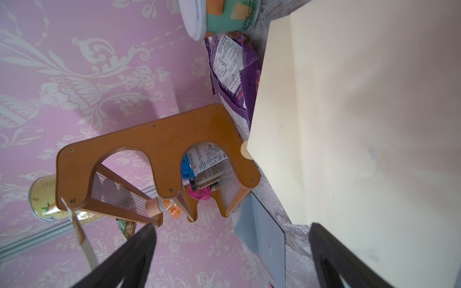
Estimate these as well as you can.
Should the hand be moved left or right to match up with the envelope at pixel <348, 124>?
Right

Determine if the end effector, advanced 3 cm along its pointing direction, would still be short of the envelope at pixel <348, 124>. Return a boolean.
True

